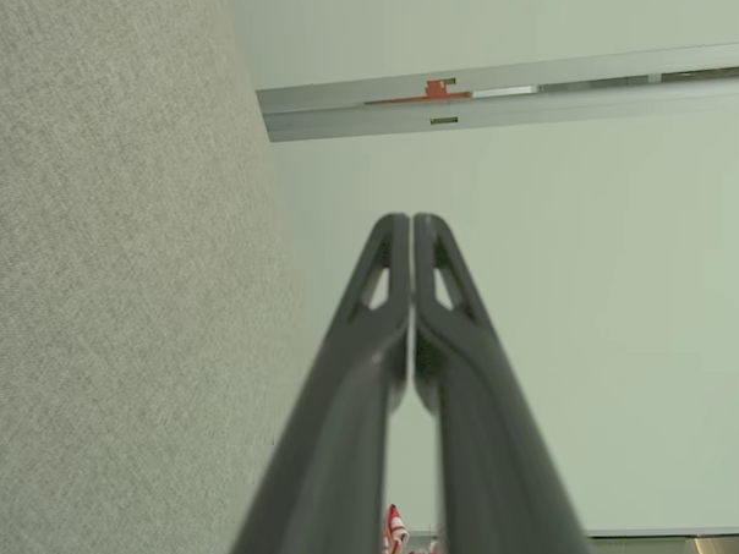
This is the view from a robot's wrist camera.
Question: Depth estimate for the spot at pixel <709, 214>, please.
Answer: It's about 775 mm away.

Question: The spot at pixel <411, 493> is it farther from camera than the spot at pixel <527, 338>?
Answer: yes

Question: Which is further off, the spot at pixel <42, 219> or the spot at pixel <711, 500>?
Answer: The spot at pixel <711, 500> is further away.

